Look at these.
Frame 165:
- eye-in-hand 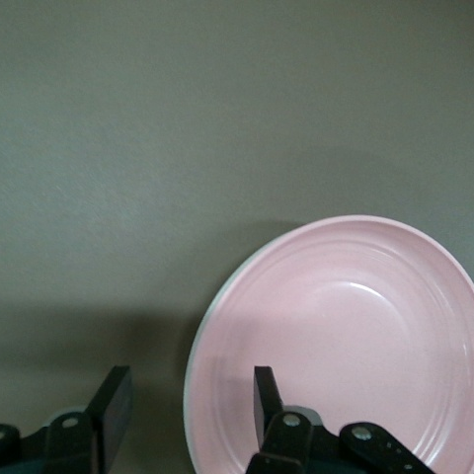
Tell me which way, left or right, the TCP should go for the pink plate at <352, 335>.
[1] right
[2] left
1
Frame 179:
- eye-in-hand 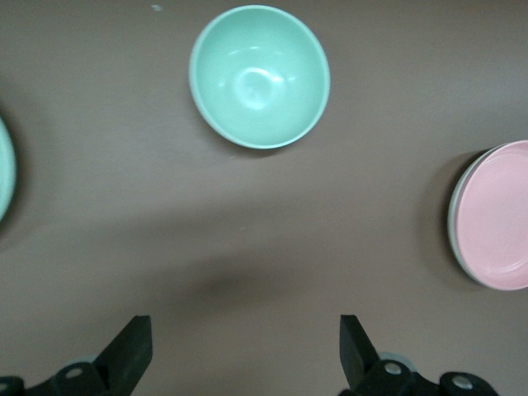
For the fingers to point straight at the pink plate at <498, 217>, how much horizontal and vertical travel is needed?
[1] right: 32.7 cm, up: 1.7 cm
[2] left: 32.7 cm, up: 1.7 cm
1
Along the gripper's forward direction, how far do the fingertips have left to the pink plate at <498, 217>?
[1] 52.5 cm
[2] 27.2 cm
2
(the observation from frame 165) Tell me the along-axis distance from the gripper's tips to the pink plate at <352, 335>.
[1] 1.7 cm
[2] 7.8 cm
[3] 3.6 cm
2
